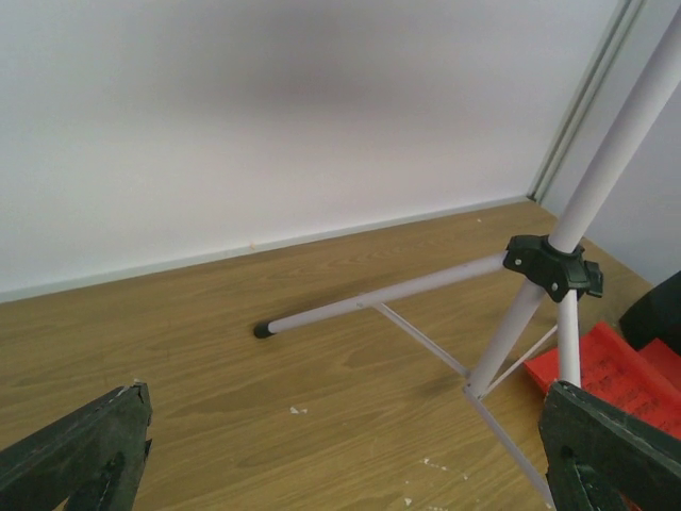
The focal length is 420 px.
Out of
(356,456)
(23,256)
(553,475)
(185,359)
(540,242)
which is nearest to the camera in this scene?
(553,475)

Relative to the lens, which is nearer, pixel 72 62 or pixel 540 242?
pixel 540 242

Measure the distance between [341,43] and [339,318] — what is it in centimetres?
34.5

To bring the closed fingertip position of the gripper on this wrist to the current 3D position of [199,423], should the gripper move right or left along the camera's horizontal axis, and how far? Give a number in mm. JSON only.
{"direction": "left", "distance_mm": 138}

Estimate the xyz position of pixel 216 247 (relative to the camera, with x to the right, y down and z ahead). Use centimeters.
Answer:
(-18.3, -1.9, 62.5)

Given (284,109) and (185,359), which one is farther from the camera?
(284,109)

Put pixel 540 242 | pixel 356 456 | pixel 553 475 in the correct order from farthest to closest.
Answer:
pixel 356 456
pixel 540 242
pixel 553 475

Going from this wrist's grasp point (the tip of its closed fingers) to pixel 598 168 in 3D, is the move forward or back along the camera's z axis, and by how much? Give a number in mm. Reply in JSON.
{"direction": "forward", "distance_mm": 163}

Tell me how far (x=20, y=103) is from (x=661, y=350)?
0.782 meters

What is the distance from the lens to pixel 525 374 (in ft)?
1.670

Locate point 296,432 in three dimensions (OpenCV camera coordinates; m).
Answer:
(-0.042, 0.172, 0.414)

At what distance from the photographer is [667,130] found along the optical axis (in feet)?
2.224

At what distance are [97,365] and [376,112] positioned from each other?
1.571 ft

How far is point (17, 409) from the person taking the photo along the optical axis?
0.394 meters

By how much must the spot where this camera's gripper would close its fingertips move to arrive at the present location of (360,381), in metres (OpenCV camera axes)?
(0.023, 0.103, 0.375)

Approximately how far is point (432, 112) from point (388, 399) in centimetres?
43.9

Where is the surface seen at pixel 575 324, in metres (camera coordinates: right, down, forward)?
(0.166, 0.045, 0.290)

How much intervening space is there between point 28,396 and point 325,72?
1.593 ft

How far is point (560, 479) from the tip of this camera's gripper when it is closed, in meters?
0.047

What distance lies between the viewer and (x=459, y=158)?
74.4 cm

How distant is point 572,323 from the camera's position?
290 millimetres

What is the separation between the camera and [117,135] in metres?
0.465

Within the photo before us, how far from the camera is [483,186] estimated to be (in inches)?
32.61

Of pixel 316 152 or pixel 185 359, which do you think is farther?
pixel 316 152

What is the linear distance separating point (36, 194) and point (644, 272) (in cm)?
94.6

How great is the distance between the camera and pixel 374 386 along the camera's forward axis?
46.8 cm

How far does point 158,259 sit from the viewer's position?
591 millimetres
